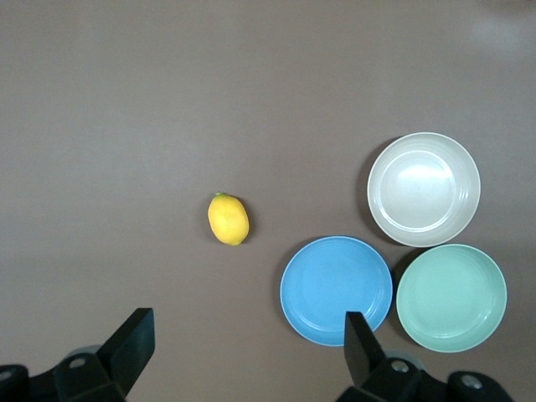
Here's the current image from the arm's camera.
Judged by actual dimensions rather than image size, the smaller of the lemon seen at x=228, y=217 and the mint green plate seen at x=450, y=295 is the lemon.
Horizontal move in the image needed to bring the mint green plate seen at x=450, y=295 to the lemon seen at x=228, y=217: left.
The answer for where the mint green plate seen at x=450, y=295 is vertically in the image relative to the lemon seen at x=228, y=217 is down.
